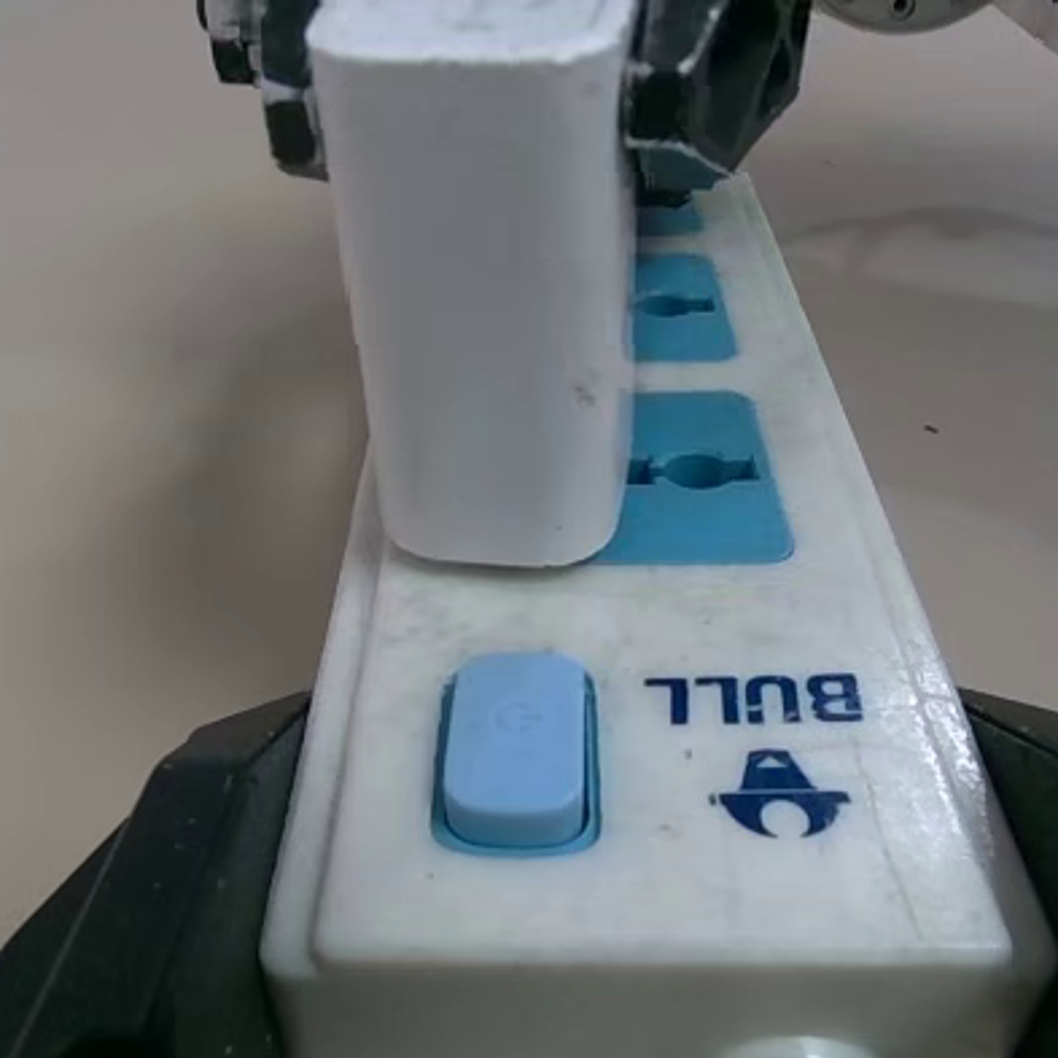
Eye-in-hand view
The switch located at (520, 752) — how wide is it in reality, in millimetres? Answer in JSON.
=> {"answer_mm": 12}
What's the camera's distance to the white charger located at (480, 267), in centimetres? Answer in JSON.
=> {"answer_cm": 7.6}
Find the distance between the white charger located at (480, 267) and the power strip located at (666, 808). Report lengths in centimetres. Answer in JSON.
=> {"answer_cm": 4.3}
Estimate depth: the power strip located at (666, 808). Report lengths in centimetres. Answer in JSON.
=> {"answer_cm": 8.2}
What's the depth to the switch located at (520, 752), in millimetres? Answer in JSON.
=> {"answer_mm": 83}
